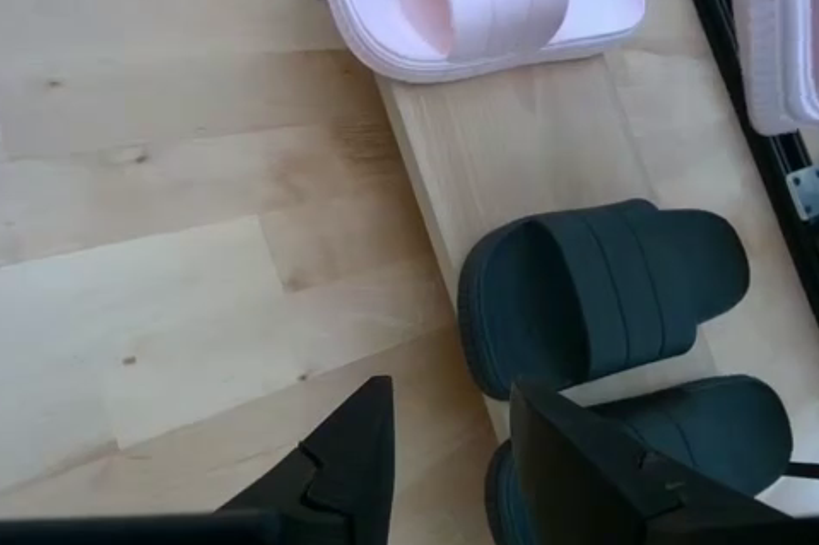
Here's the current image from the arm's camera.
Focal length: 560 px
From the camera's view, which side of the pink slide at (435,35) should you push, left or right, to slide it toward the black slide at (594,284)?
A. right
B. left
B.
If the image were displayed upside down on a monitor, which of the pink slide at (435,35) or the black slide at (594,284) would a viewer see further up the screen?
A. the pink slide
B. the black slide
B.
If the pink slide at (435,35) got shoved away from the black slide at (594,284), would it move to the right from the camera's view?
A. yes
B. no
B.
